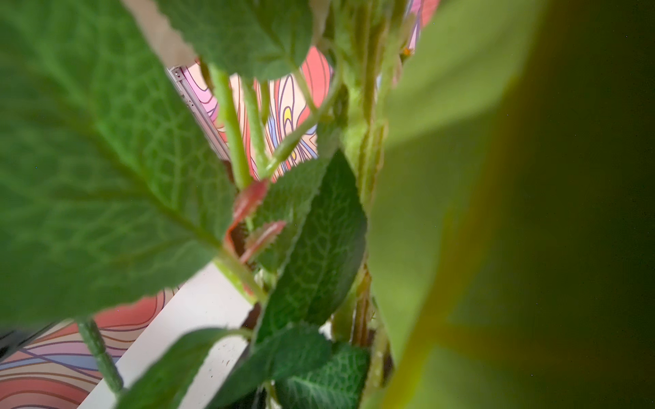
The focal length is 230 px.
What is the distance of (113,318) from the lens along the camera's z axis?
1.825 feet

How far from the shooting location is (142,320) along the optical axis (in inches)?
23.48

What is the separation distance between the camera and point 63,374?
48.1 centimetres

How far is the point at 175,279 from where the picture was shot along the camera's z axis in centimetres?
6.9

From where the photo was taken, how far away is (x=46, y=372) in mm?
463

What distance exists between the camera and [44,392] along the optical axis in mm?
461

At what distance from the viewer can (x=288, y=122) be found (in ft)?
1.954

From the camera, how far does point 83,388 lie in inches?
19.62

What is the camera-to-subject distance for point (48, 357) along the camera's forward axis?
0.467 m
